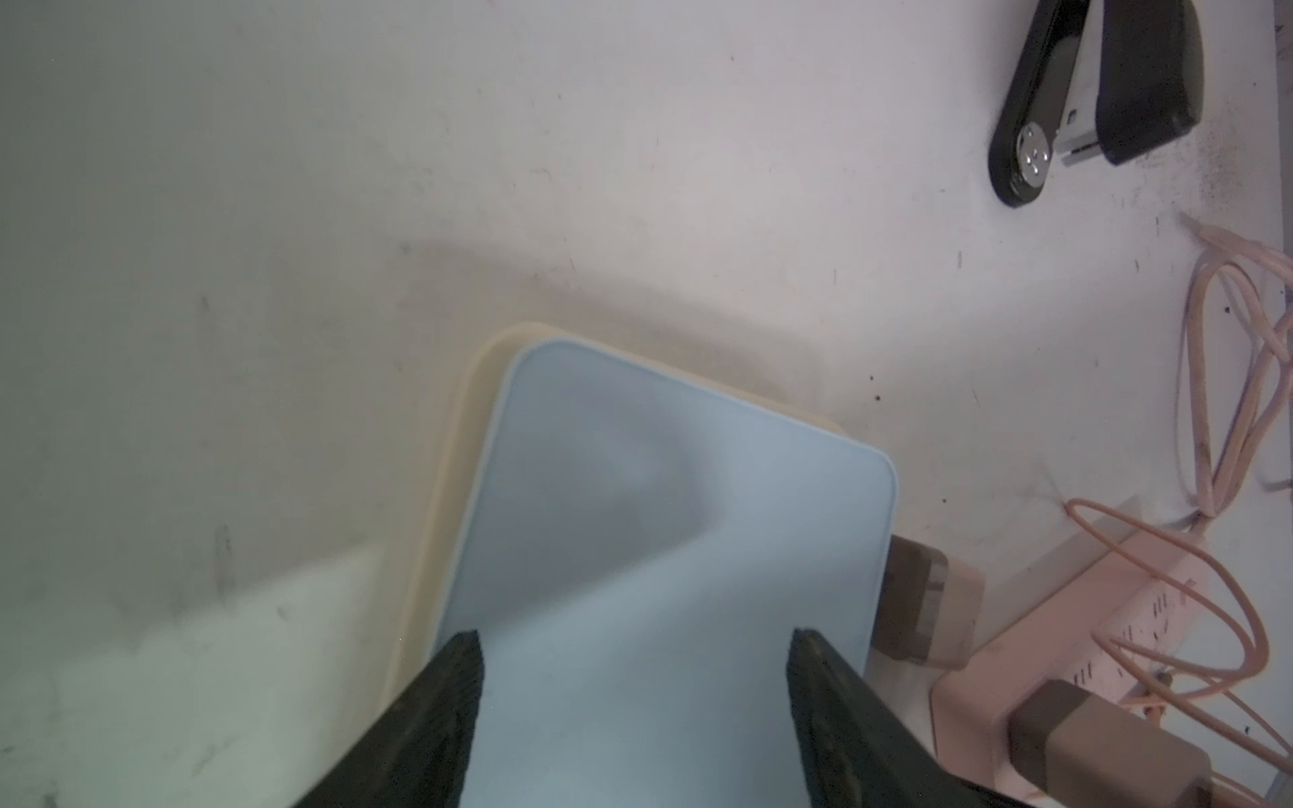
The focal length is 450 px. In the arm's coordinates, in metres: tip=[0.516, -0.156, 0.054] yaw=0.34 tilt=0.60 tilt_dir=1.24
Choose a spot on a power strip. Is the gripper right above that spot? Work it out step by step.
Power strip: pixel (1115, 601)
Going straight down, the gripper lands at: (621, 630)
Gap right in the picture: about 0.280 m
Gap up in the picture: about -0.050 m (as if seen from straight overhead; perspective puts the point's pixel above the landing spot)
Picture right, in the arm's axes = (cos(yaw), sin(yaw)) = (cos(0.34), sin(0.34)) = (0.943, 0.333)
Picture up, in the arm's axes = (-sin(yaw), cos(yaw)) = (-0.333, 0.943)
Move = gap right * picture right + gap up * picture up = 0.280 * (0.943, 0.333) + (-0.050) * (-0.333, 0.943) = (0.281, 0.046) m
Goal = tip + move = (0.516, -0.156) + (0.281, 0.046) = (0.797, -0.110) m
Length of the move = sqrt(0.281^2 + 0.046^2) = 0.285 m
Lined up (within 0.02 m)? 0.285 >= 0.02, so no
